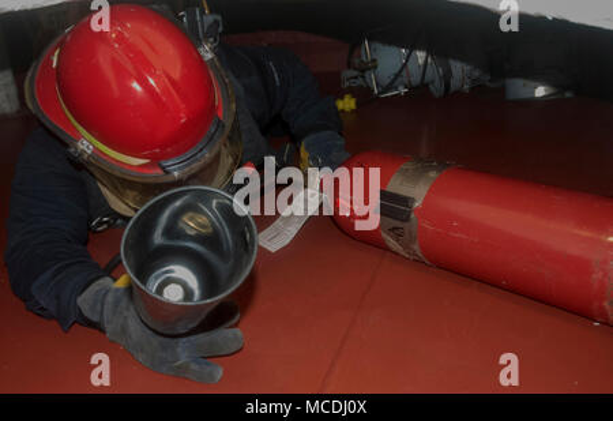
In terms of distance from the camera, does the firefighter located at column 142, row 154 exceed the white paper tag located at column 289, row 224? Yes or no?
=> no
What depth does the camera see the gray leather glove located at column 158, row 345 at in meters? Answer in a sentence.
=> The image puts the gray leather glove located at column 158, row 345 at a depth of 1.054 m.
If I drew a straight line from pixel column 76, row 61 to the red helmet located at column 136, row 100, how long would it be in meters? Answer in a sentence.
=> In the real scene, pixel column 76, row 61 and the red helmet located at column 136, row 100 are separated by 0.098 m, point to point.
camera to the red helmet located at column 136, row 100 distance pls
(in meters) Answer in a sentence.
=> From where the picture was taken, the red helmet located at column 136, row 100 is about 1.023 m away.
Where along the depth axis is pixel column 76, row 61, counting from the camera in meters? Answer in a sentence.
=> In this image, the depth of pixel column 76, row 61 is roughly 1.031 m.
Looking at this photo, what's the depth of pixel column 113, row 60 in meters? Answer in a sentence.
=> The camera sees pixel column 113, row 60 at a depth of 1.020 m.
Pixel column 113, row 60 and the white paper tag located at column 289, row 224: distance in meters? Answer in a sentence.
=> The distance separating pixel column 113, row 60 and the white paper tag located at column 289, row 224 is roughly 0.486 m.
